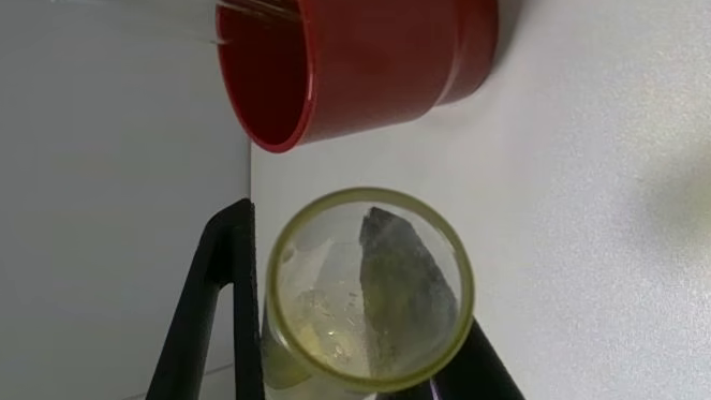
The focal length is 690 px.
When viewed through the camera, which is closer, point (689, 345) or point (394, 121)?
point (689, 345)

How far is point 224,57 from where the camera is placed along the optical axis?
0.30 meters

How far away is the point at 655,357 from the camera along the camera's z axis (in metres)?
0.26

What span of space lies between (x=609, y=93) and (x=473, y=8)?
0.201ft

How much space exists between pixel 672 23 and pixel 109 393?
0.50m

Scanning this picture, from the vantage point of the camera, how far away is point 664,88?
0.775 feet

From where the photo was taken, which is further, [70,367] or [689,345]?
[70,367]

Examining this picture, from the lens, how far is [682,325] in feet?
0.80

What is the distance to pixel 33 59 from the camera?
1.314ft

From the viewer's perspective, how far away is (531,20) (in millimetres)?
276

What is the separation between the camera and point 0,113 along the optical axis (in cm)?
40.2

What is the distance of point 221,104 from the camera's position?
500 millimetres

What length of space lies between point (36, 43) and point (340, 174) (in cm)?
19.9

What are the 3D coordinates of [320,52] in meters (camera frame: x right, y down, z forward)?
(-0.013, -0.050, 0.239)

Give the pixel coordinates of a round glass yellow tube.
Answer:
[366,297]

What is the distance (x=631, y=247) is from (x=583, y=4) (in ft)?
0.28

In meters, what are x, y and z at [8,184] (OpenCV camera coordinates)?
(-0.227, -0.011, 0.425)
